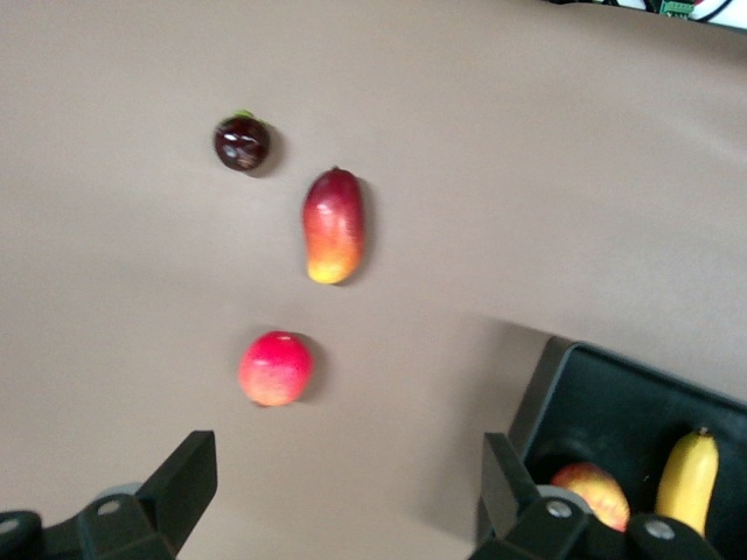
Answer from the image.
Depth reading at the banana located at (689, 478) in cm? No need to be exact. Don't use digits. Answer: forty-three centimetres
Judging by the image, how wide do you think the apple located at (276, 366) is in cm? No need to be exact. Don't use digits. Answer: eight centimetres
